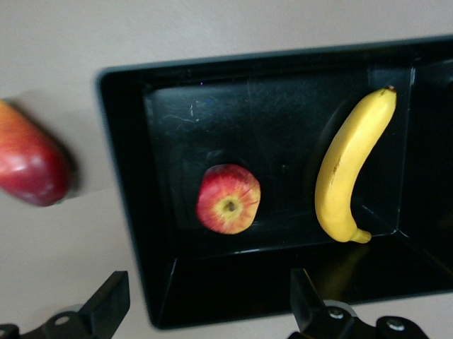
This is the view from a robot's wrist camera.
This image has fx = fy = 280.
From the hand's current position, the banana at (362, 128) is to the right.
The separation between the fingertips and the apple at (230, 190) measures 11.2 centimeters.
In the wrist camera image, the vertical offset of the banana at (362, 128) from the gripper's pointing line is 9.7 centimeters up.
